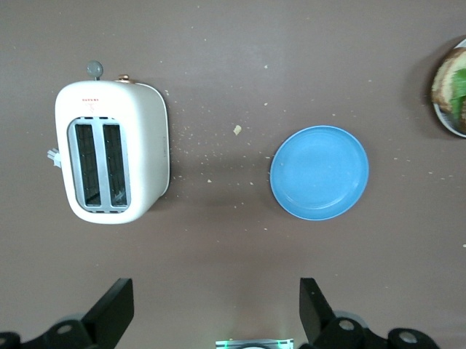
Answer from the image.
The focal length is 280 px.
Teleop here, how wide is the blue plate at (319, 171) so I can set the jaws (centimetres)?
Around 19.9 cm, I'd say.

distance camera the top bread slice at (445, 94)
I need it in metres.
0.502 m, roughly.

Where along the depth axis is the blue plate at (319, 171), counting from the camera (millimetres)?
The blue plate at (319, 171) sits about 585 mm away.

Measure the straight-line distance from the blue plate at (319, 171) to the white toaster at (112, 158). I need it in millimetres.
The distance is about 395 mm.

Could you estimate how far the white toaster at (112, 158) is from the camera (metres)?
Its depth is about 0.445 m.

